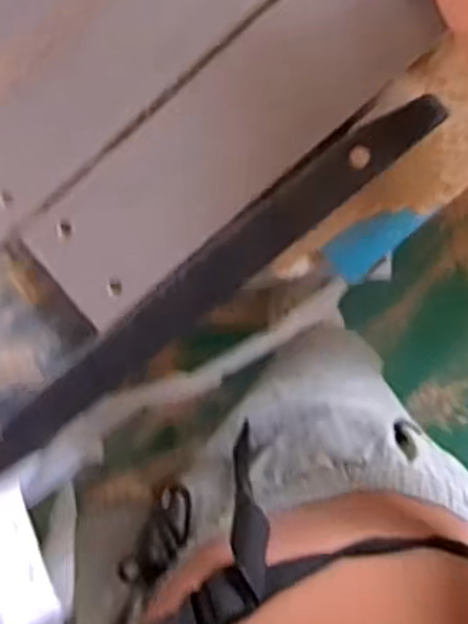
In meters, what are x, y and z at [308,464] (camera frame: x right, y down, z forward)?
(0.054, 0.111, 0.632)

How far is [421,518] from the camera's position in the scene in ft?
1.83

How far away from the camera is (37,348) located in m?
0.68

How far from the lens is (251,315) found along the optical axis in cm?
149.3

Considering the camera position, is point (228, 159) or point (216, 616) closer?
point (216, 616)

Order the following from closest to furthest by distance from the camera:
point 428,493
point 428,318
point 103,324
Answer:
1. point 428,493
2. point 103,324
3. point 428,318

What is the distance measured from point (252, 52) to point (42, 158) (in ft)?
0.59

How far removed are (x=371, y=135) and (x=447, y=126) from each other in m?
0.12

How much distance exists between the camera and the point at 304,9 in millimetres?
619

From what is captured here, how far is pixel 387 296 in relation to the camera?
1515 millimetres

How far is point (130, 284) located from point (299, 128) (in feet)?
0.58

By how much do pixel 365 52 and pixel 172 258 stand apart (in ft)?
0.71

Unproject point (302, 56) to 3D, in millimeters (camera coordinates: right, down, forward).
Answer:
(52, -192, 627)

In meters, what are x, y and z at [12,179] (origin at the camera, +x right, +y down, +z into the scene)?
(-0.174, -0.104, 0.646)

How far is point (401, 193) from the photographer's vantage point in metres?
0.75

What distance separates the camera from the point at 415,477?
0.60m

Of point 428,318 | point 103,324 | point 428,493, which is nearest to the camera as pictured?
point 428,493

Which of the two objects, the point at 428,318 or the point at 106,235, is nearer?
the point at 106,235

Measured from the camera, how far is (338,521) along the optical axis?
539mm

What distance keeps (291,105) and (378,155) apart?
7.7cm

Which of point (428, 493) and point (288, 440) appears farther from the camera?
point (288, 440)

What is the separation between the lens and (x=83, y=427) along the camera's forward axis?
1207mm

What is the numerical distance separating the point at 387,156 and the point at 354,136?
0.093ft
